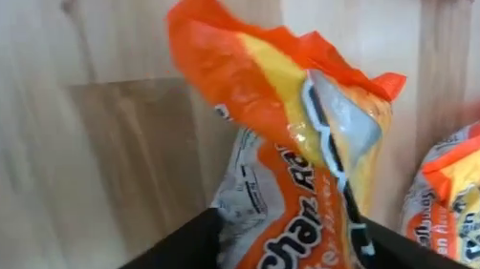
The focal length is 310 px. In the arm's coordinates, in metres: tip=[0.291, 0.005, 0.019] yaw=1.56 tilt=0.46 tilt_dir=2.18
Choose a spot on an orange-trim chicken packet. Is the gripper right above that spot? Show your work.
Orange-trim chicken packet: at (298, 233)
Where the gripper would land: (277, 223)
Gap right in the image: about -0.008 m (as if seen from straight overhead; perspective puts the point's pixel right of the landing spot)
Gap up in the image: about 0.005 m (as if seen from straight overhead; perspective puts the point's pixel below the landing spot)
Image right, in the arm's axes = (cos(yaw), sin(yaw)) = (cos(1.56), sin(1.56)) = (0.011, 1.000)
Image up, in the arm's axes = (-sin(yaw), cos(yaw)) = (-1.000, 0.011)
Move = gap right * image right + gap up * image up = -0.008 * (0.011, 1.000) + 0.005 * (-1.000, 0.011) = (-0.005, -0.008) m
Target = tip + move = (0.291, 0.005) + (-0.005, -0.008) = (0.286, -0.003) m
Distance to move = sqrt((-0.005)^2 + (-0.008)^2) = 0.009 m
Lined up (within 0.02 m)? 0.009 < 0.02, so yes
